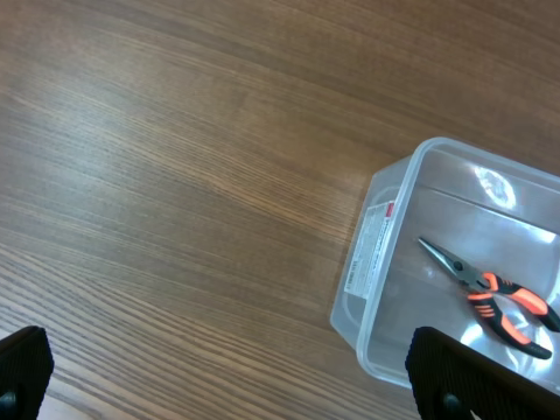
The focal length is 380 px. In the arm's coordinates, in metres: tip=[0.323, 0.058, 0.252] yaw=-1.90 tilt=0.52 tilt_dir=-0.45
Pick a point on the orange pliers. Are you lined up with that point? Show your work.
Orange pliers: at (484, 284)
Where the gripper would land: (213, 263)
Offset right in the picture ≈ 0.269 m
Offset up in the picture ≈ -0.019 m
Picture right, in the arm's axes = (cos(yaw), sin(yaw)) = (cos(-1.90), sin(-1.90)) = (-0.323, -0.946)
Picture up, in the arm's axes = (-sin(yaw), cos(yaw)) = (0.946, -0.323)
Move = offset right × picture right + offset up × picture up = 0.269 × (-0.323, -0.946) + (-0.019) × (0.946, -0.323) = (-0.105, -0.248) m
Goal = tip + move = (0.323, 0.058) + (-0.105, -0.248) = (0.218, -0.190) m
Length of the move = √((-0.105)² + (-0.248)²) = 0.269 m
Lined up (within 0.02 m)? 0.269 ≥ 0.02, so no
